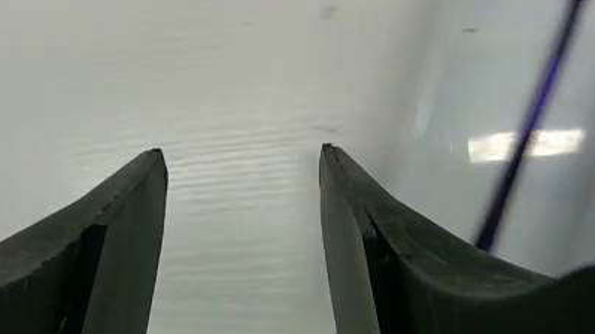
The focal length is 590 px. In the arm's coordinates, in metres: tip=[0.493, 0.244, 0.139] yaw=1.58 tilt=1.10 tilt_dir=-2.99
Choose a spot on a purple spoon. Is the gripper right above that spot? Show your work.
Purple spoon: at (555, 61)
Where the gripper would land: (319, 180)
Error right in the image ≈ 0.096 m
Error up in the image ≈ 0.043 m
Image right, in the arm's axes = (cos(yaw), sin(yaw)) = (cos(1.58), sin(1.58)) = (-0.009, 1.000)
Image up, in the arm's axes = (-sin(yaw), cos(yaw)) = (-1.000, -0.009)
Move = error right × image right + error up × image up = 0.096 × (-0.009, 1.000) + 0.043 × (-1.000, -0.009) = (-0.044, 0.096) m
New position = tip + move = (0.493, 0.244) + (-0.044, 0.096) = (0.449, 0.340) m
Distance to move = √((-0.044)² + 0.096²) = 0.106 m
Lined up (within 0.02 m)? 0.106 ≥ 0.02, so no
